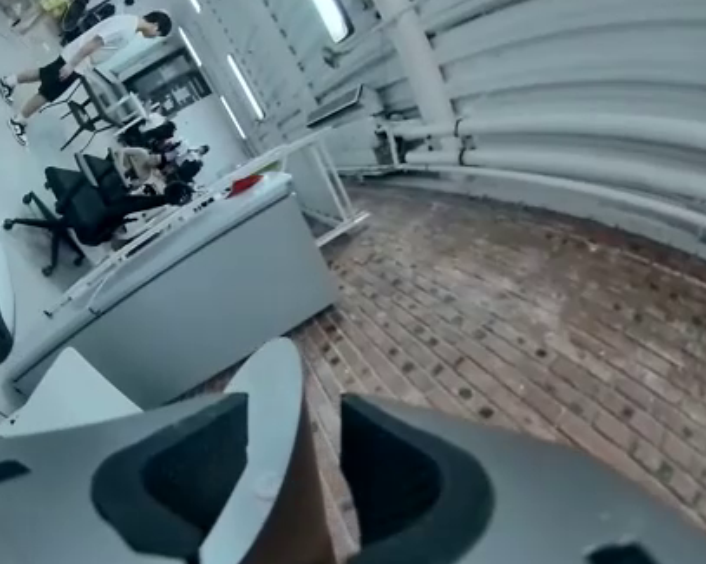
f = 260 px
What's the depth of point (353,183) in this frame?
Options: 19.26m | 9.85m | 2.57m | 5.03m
2.57m
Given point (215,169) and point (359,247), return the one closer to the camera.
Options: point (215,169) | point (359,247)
point (359,247)
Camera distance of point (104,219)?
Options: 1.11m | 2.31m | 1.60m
1.11m
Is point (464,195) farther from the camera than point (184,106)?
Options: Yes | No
No
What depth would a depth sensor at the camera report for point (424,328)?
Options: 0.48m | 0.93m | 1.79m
0.93m
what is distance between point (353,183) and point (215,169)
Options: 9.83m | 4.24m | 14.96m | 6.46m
4.24m
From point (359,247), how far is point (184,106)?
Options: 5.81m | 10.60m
5.81m
